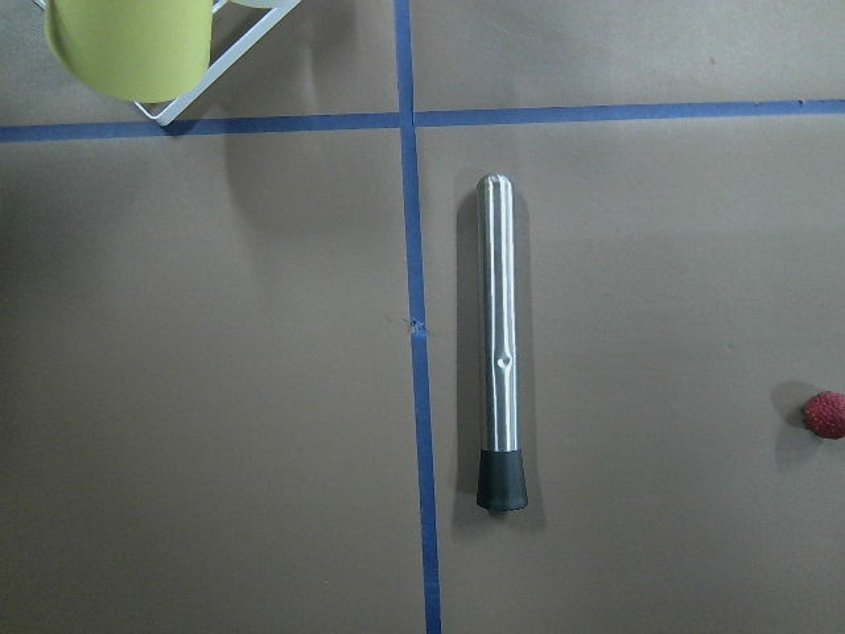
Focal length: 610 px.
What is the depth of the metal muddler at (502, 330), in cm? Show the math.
True size ≈ 20.5 cm
Endpoints: (502, 176), (502, 510)
Size in pixels = 510 − 176 = 334 px
Distance = focal length × true size / size in pixels = 610 × 20.5 / 334 = 37.4 cm
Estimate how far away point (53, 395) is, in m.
0.38
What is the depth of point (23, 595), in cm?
37.8
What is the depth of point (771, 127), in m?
0.41
